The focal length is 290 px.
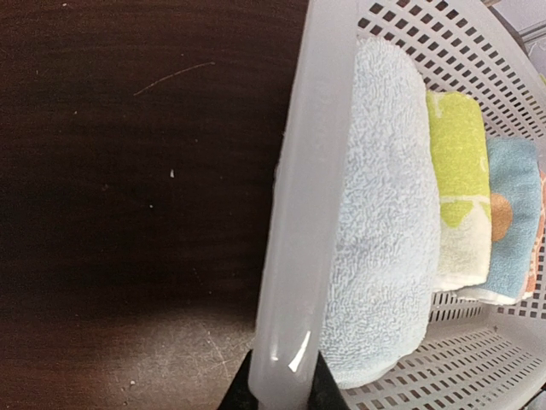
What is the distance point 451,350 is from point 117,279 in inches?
9.57

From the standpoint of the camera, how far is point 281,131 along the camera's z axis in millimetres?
179

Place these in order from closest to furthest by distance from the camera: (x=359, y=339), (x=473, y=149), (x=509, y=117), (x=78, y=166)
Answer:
(x=359, y=339) < (x=78, y=166) < (x=473, y=149) < (x=509, y=117)

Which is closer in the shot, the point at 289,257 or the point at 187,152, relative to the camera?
the point at 289,257

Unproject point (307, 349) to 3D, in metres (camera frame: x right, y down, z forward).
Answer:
(0.006, 0.032, 0.061)

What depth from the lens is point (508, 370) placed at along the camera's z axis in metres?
0.163

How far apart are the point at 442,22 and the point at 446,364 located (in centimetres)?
22.8

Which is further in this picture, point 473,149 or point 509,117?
point 509,117

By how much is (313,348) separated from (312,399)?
0.015m

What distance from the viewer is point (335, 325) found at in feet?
0.354

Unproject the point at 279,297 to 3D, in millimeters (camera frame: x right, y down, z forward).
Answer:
(0, 18, 59)

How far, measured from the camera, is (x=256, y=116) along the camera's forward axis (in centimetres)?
17.3

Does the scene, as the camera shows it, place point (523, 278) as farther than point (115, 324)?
Yes

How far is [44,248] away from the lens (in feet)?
0.397

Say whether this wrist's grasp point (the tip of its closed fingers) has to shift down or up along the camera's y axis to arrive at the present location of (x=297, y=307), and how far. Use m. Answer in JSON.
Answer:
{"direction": "up", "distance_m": 0.033}

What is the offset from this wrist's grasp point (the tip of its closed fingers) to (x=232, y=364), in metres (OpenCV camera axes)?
(-0.030, 0.040, 0.066)

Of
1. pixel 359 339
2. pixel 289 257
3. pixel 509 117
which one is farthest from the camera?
pixel 509 117

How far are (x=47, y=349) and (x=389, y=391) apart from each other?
0.198 metres

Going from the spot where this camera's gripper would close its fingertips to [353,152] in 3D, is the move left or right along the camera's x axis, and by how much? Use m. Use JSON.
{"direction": "right", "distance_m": 0.030}

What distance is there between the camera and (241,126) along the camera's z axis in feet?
0.554

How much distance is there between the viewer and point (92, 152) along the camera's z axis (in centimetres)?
13.4

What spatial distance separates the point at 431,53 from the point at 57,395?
1.050 feet

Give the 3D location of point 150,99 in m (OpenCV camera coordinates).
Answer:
(-0.076, -0.067, 0.148)

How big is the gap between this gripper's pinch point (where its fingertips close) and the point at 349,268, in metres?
0.046

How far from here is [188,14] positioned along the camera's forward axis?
157 millimetres

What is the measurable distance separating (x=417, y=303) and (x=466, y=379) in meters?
0.098

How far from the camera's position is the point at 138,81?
5.71 inches
